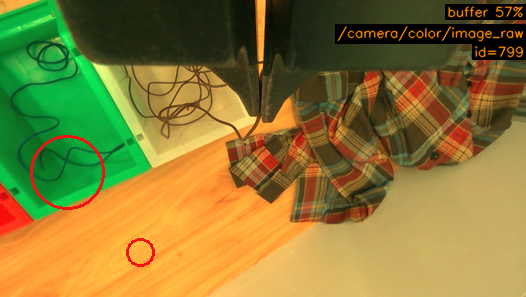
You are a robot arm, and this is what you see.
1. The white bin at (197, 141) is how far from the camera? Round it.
About 28cm
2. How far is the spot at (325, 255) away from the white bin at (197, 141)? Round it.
About 27cm
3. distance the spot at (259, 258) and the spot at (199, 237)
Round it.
About 11cm
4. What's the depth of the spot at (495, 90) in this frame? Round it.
About 41cm
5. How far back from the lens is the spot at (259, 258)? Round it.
About 45cm
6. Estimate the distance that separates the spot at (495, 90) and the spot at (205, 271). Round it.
About 53cm
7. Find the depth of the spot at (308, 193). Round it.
About 42cm
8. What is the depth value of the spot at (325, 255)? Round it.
About 40cm
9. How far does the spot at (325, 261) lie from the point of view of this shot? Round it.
About 39cm
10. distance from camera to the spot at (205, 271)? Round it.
About 42cm
